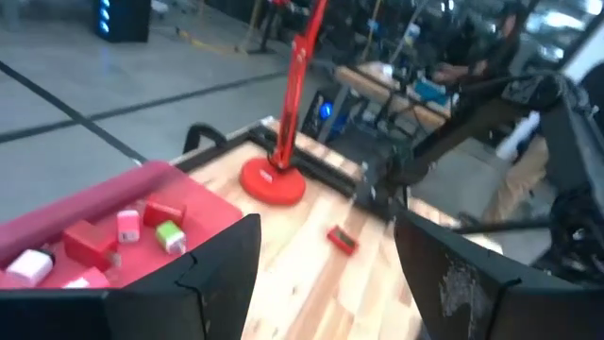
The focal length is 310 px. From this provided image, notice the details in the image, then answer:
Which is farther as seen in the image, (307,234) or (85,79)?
(85,79)

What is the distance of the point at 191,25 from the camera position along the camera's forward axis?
503.1cm

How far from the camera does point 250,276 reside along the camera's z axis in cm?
9.1

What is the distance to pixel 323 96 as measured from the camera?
2.851 m

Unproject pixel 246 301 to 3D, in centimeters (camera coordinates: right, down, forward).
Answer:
(-1.7, 3.7, 8.8)

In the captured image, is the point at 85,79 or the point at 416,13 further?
the point at 416,13

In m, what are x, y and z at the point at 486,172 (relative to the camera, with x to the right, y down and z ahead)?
(2.371, -0.012, 3.949)

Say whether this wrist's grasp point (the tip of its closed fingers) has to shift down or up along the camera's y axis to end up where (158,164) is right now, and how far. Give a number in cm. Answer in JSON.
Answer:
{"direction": "up", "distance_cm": 3.3}

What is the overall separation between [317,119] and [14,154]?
7.046ft

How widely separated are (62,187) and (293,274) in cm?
163.4

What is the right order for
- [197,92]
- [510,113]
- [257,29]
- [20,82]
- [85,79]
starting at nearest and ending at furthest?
[510,113] → [20,82] → [85,79] → [197,92] → [257,29]

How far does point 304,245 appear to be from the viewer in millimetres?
581

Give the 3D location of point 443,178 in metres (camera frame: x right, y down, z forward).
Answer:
(1.482, 0.061, 3.253)

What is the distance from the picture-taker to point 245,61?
14.825 ft

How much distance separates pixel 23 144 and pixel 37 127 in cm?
20.2

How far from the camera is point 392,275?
1.976 feet

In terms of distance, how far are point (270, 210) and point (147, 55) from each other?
352.5cm

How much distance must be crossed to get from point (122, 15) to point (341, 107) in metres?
2.601

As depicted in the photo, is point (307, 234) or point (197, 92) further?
point (197, 92)

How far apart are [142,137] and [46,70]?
1.078 m

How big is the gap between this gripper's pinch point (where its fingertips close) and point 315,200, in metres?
0.607

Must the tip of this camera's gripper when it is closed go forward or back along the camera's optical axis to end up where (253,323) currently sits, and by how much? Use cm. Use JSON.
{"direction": "forward", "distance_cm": 31.1}

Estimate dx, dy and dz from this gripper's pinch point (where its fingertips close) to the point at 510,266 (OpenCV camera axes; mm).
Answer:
(34, 1, -45)

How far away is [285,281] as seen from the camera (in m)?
0.495

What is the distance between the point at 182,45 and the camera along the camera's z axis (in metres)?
4.055

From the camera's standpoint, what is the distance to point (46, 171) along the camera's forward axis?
63.76 inches

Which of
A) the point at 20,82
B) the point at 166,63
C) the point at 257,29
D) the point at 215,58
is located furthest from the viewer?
the point at 257,29
